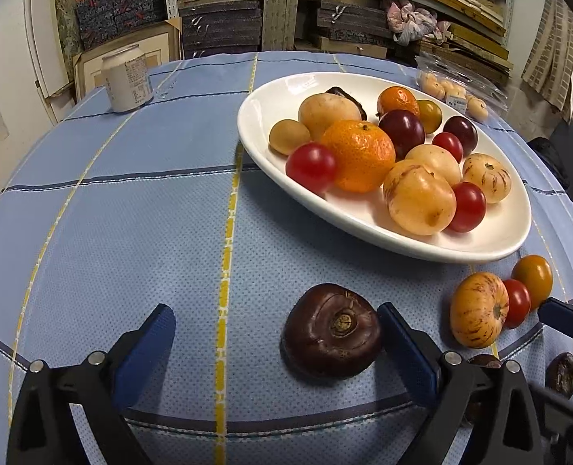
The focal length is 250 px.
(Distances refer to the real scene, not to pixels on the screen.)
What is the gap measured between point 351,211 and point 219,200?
0.08 meters

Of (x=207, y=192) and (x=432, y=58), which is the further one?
(x=432, y=58)

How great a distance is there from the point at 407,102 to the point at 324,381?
220 mm

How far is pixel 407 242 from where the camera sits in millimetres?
96

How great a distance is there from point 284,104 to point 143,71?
209mm

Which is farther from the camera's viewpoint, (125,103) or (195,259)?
(125,103)

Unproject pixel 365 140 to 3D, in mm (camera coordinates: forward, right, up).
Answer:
(126, 44, 50)

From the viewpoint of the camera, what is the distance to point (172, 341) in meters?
0.10

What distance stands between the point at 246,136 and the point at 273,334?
0.363ft

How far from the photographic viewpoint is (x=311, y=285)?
125 millimetres

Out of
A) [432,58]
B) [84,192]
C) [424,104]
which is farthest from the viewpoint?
[432,58]

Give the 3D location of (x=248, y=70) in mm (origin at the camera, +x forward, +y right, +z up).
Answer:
(336, -57, 260)

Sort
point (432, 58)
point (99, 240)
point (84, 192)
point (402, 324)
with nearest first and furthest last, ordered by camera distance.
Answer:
point (402, 324), point (99, 240), point (84, 192), point (432, 58)

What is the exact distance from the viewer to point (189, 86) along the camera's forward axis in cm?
29.8

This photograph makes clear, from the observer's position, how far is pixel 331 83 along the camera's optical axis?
0.789ft

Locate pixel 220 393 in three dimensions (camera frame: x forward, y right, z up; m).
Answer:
(0.090, -0.028, -0.071)

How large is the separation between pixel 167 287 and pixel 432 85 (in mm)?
461

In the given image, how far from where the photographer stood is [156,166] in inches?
7.06

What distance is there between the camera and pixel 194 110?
0.24 metres

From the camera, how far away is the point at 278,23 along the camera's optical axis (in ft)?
2.90

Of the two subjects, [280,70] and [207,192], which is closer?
[207,192]

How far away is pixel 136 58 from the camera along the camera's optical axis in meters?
0.21

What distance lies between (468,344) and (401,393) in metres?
0.04
